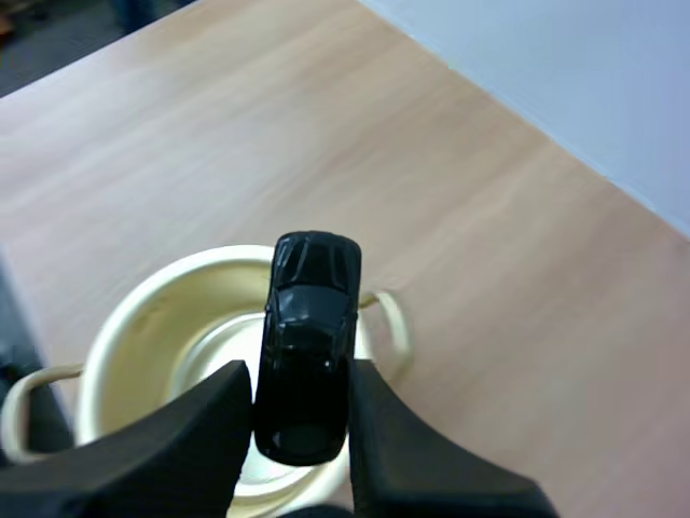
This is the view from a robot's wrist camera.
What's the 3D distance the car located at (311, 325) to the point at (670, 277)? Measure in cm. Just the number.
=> 32.8
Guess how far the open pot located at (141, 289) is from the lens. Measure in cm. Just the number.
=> 25.8
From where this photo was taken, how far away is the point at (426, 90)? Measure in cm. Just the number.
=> 41.7
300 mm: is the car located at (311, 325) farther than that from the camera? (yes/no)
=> No.
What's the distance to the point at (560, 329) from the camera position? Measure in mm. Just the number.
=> 304
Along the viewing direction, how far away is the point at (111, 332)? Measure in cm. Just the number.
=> 24.7
